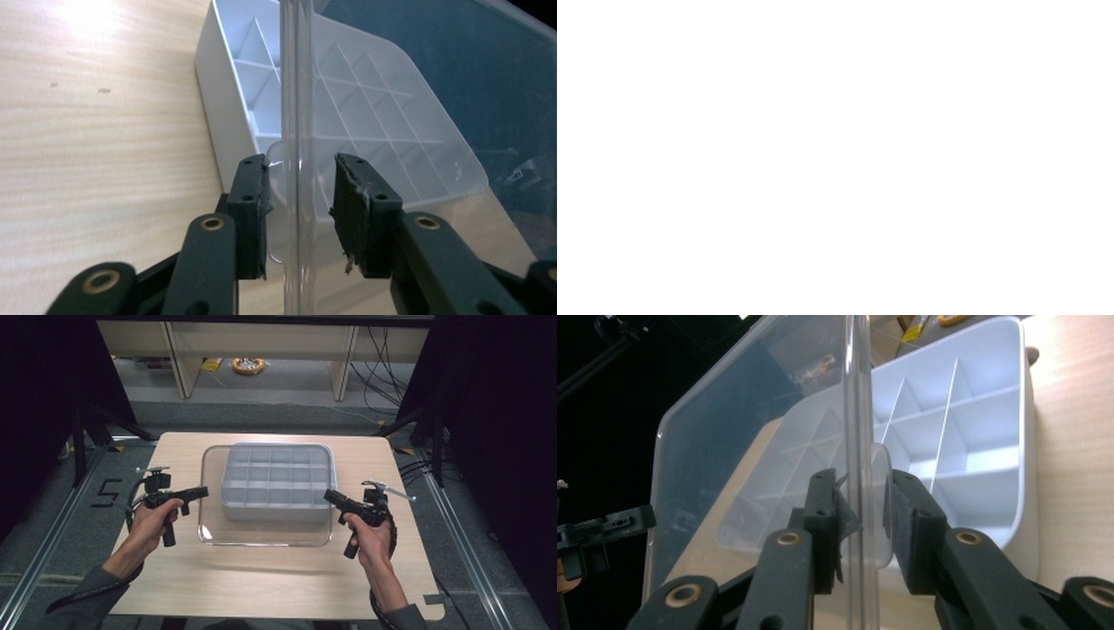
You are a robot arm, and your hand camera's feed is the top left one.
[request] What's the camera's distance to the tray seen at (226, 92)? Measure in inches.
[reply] 9.1 in
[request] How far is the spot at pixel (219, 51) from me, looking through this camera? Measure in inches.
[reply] 9.4 in
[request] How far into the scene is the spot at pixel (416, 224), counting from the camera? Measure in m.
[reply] 0.068 m
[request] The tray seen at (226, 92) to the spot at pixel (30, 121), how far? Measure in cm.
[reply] 13.7 cm
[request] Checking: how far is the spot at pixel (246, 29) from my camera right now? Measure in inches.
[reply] 12.2 in
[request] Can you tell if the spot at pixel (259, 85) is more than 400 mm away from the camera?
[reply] no
